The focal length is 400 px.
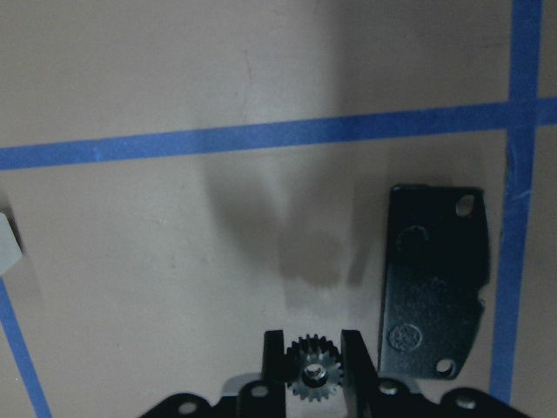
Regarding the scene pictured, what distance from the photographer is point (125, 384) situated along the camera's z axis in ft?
0.695

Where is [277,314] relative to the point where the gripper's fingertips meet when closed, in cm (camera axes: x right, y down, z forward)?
(-1.4, -0.9, 2.9)

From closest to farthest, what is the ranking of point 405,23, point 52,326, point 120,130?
point 405,23
point 120,130
point 52,326

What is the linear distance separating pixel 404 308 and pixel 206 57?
0.429 feet

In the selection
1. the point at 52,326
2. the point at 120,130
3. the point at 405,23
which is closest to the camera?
the point at 405,23

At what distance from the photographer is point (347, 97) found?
0.155m

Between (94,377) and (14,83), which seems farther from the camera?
(94,377)

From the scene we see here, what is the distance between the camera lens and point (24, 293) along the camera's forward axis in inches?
7.80

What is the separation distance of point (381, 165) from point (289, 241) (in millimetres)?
51

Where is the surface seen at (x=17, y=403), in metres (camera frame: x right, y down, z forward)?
(-0.147, 0.108, 0.223)

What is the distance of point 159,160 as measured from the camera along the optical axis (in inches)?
6.67

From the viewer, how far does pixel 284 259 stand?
18.0 centimetres

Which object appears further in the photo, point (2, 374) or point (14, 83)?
point (2, 374)

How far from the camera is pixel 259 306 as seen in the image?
0.189 m

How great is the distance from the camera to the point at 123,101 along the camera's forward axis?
163 millimetres

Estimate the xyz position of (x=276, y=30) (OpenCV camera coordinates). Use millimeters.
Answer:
(-2, -66, 149)

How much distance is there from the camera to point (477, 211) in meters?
0.159

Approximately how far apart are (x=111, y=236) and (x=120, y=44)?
0.082 meters

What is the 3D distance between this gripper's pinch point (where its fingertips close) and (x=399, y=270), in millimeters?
50

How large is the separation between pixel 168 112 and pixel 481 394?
0.470 ft

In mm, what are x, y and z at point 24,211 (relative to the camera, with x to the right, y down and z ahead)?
(-116, 0, 183)

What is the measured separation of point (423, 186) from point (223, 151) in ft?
0.267

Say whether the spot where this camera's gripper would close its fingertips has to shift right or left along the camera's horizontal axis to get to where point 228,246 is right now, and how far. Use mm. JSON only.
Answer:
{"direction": "left", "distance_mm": 36}

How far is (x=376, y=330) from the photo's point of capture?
187 mm

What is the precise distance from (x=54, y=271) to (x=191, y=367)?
3.20 inches

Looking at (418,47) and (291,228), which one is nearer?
(418,47)

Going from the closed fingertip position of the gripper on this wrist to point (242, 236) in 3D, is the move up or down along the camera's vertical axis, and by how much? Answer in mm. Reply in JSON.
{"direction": "up", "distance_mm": 46}
